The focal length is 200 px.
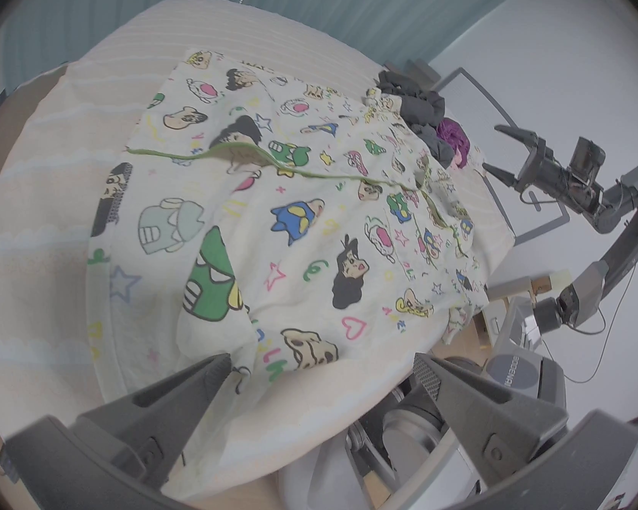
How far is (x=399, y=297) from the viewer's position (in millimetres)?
195

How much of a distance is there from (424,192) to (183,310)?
1.265ft

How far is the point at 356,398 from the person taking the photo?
0.137 meters

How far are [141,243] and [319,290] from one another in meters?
0.128

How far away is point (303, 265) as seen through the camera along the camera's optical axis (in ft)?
0.474

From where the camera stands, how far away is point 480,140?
1.115 metres

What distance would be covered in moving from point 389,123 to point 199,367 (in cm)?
56.4

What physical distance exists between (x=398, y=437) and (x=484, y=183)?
1511 mm

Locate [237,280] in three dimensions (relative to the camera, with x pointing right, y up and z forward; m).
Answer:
(-0.049, -0.015, 0.115)

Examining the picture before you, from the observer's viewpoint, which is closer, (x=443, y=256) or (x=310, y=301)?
(x=310, y=301)

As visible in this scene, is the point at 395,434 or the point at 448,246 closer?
the point at 395,434

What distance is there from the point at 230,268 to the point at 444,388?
0.118 metres

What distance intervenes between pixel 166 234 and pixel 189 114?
13.9 centimetres

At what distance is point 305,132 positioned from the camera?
9.05 inches

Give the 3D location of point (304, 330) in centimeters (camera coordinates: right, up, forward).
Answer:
(-1.0, -5.2, 13.2)

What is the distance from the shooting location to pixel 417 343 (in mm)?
195

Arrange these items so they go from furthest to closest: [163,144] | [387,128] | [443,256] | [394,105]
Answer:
1. [394,105]
2. [387,128]
3. [443,256]
4. [163,144]

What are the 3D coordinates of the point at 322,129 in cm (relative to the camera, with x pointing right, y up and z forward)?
(0.4, 16.3, 23.5)

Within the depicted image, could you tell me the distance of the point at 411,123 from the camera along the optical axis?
0.504 m

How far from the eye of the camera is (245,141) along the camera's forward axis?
14.6 cm

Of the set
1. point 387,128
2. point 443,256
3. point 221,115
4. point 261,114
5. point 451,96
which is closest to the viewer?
point 221,115

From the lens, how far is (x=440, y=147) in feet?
1.421

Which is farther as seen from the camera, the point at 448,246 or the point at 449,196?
the point at 449,196
